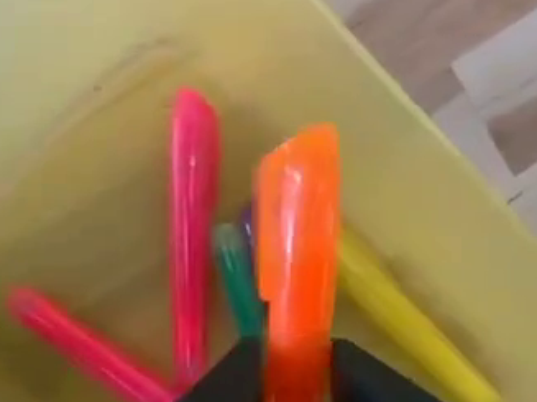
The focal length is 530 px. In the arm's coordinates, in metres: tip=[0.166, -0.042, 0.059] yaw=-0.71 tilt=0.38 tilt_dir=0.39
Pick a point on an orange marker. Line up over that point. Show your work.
Orange marker: pixel (281, 235)
Where the gripper would land: (304, 367)
Offset right in the picture ~ -0.007 m
Offset up in the picture ~ 0.026 m
Picture right, in the arm's axes = (cos(yaw), sin(yaw)) = (cos(-0.71), sin(-0.71)) = (0.758, -0.652)
Picture up, in the arm's axes = (-sin(yaw), cos(yaw)) = (0.652, 0.758)
Move = offset right * picture right + offset up * picture up = -0.007 * (0.758, -0.652) + 0.026 * (0.652, 0.758) = (0.012, 0.024) m
Goal = tip + move = (0.166, -0.042) + (0.012, 0.024) = (0.178, -0.018) m
Length of the move = sqrt(0.012**2 + 0.024**2) = 0.027 m
Lined up to begin with (within 0.02 m)? 0.027 >= 0.02, so no
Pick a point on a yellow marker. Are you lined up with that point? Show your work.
Yellow marker: pixel (367, 279)
Where the gripper would land: (304, 367)
Offset right in the picture ~ 0.037 m
Offset up in the picture ~ 0.016 m
Picture right, in the arm's axes = (cos(yaw), sin(yaw)) = (cos(-0.71), sin(-0.71)) = (0.758, -0.652)
Picture up, in the arm's axes = (-sin(yaw), cos(yaw)) = (0.652, 0.758)
Move = offset right * picture right + offset up * picture up = 0.037 * (0.758, -0.652) + 0.016 * (0.652, 0.758) = (0.038, -0.012) m
Goal = tip + move = (0.166, -0.042) + (0.038, -0.012) = (0.204, -0.054) m
Length of the move = sqrt(0.038**2 + (-0.012)**2) = 0.040 m
Lined up (within 0.02 m)? 0.040 >= 0.02, so no
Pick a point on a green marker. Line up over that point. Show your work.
Green marker: pixel (230, 251)
Where the gripper would land: (304, 367)
Offset right in the picture ~ -0.007 m
Offset up in the picture ~ 0.025 m
Picture right, in the arm's axes = (cos(yaw), sin(yaw)) = (cos(-0.71), sin(-0.71)) = (0.758, -0.652)
Picture up, in the arm's axes = (-sin(yaw), cos(yaw)) = (0.652, 0.758)
Move = offset right * picture right + offset up * picture up = -0.007 * (0.758, -0.652) + 0.025 * (0.652, 0.758) = (0.011, 0.024) m
Goal = tip + move = (0.166, -0.042) + (0.011, 0.024) = (0.177, -0.018) m
Length of the move = sqrt(0.011**2 + 0.024**2) = 0.026 m
Lined up to begin with (within 0.02 m)? 0.026 >= 0.02, so no
